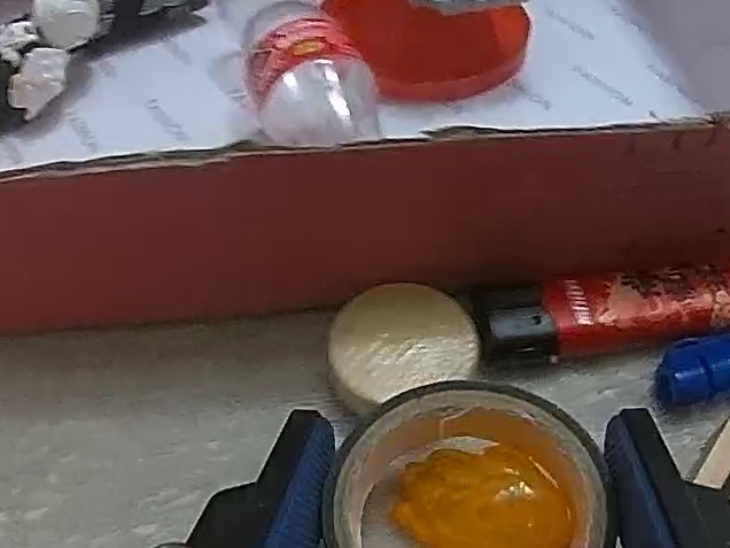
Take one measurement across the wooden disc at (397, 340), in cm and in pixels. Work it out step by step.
True size ≈ 3.1 cm
Opposite edges: (327, 365), (471, 316)
Apparent size = √((471 - 327)² + (365 - 316)²) = 152 px
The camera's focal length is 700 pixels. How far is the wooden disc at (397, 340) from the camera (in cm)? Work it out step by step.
Depth = focal length · true size / apparent size = 700 · 3.1 / 152 = 14.3 cm
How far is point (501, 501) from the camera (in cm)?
11.3
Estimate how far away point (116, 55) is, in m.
0.204
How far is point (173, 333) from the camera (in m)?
0.148
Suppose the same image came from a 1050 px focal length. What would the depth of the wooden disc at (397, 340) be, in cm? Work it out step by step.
Depth = focal length · true size / apparent size = 1050 · 3.1 / 152 = 21.4 cm
